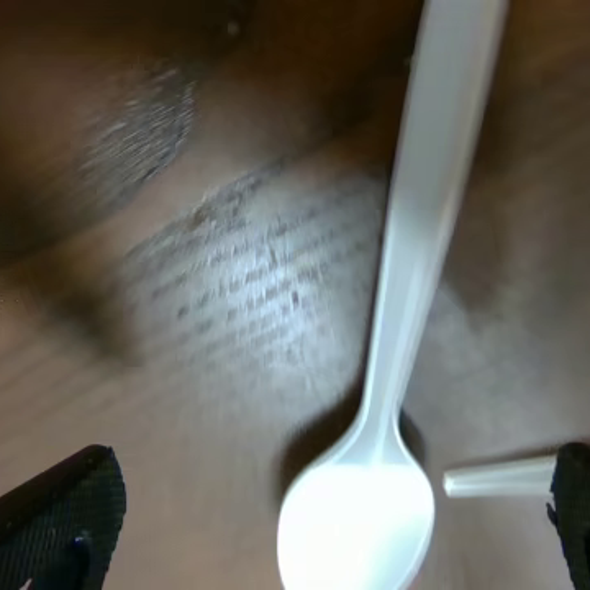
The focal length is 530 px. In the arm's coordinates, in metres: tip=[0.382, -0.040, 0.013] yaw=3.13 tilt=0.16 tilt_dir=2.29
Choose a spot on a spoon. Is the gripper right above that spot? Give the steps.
Spoon: at (356, 521)
Spot straight below the gripper: (315, 391)
Gap right in the picture ≈ 0.009 m
Gap up in the picture ≈ -0.039 m
Picture right, in the arm's axes = (cos(yaw), sin(yaw)) = (cos(3.13), sin(3.13)) = (-1.000, 0.012)
Picture up, in the arm's axes = (-sin(yaw), cos(yaw)) = (-0.012, -1.000)
Move = gap right * picture right + gap up * picture up = 0.009 * (-1.000, 0.012) + (-0.039) * (-0.012, -1.000) = (-0.009, 0.039) m
Goal = tip + move = (0.382, -0.040) + (-0.009, 0.039) = (0.373, -0.001) m
Length of the move = sqrt((-0.009)^2 + 0.039^2) = 0.040 m
Lined up (within 0.02 m)? 0.040 >= 0.02, so no
